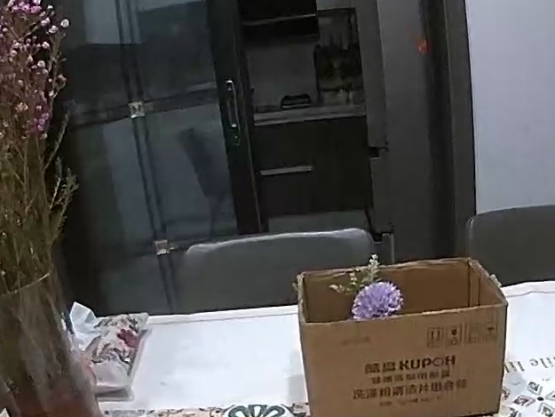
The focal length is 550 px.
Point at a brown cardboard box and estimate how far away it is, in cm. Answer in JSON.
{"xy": [404, 361], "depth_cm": 59.9}
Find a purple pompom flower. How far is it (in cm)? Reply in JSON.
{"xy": [376, 299], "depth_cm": 63.8}
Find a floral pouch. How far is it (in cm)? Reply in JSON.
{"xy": [114, 339], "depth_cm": 81.2}
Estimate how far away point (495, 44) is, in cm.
151.1
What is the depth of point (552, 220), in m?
1.002
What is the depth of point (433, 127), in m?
1.836
